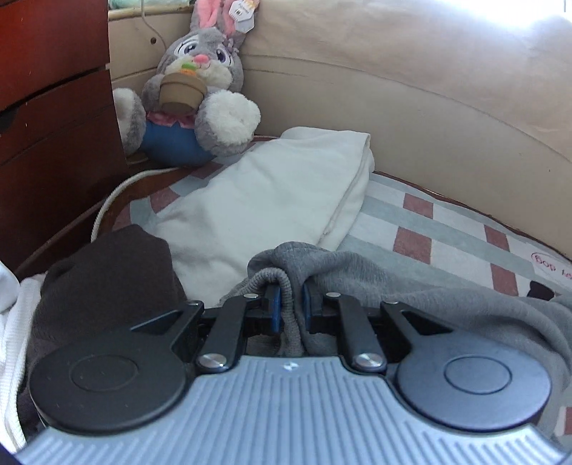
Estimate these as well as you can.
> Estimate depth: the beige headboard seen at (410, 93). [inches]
Its depth is about 18.0 inches.
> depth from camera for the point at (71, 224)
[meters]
It's about 0.286 meters away.
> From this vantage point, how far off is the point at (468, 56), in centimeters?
That's 34.0 centimeters.
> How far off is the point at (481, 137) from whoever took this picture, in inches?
Estimated at 16.5 inches.
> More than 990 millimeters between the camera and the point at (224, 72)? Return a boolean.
false
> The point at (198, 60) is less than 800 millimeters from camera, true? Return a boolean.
true
